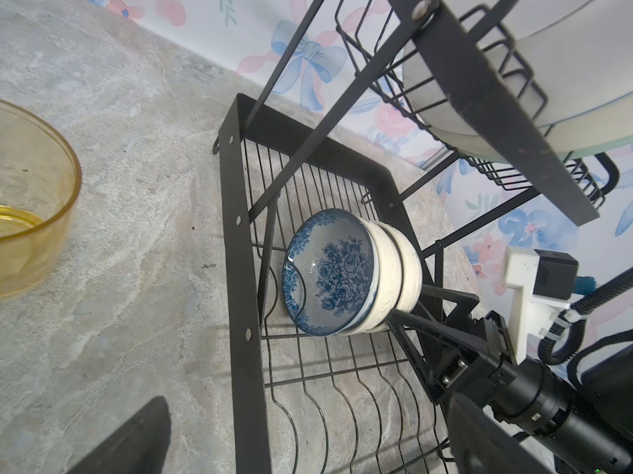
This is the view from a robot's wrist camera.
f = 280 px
The estimated depth of the spot at pixel x=274, y=306 from the camera is 11.8 in.
The spot at pixel x=379, y=387 appears at a camera distance of 13.3 in.
The depth gap between the spot at pixel x=558, y=28 and the farther spot at pixel x=16, y=43 is 4.7 in.
Relative to the camera, the spot at pixel x=507, y=362 sits at a depth of 9.0 in.
